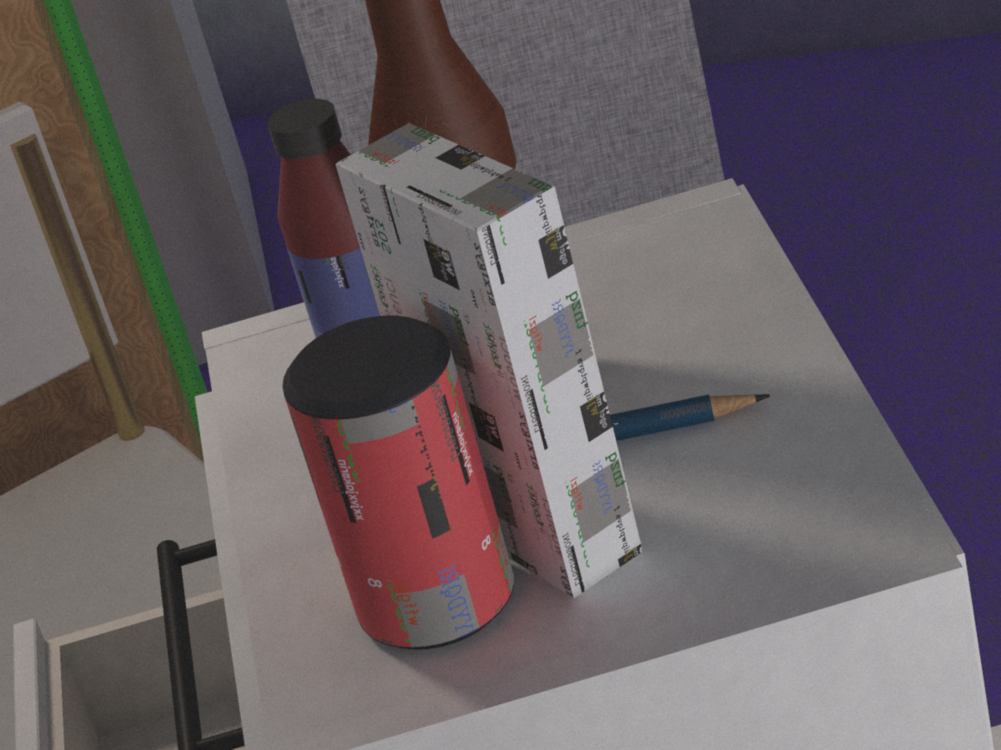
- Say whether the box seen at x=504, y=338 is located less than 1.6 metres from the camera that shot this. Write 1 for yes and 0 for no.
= 1
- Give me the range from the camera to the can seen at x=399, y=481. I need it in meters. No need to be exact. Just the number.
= 0.92
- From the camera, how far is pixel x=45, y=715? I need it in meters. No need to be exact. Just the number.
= 1.21
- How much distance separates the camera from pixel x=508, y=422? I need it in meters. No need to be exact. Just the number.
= 0.94
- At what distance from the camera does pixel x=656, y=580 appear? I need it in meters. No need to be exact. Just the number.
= 0.98
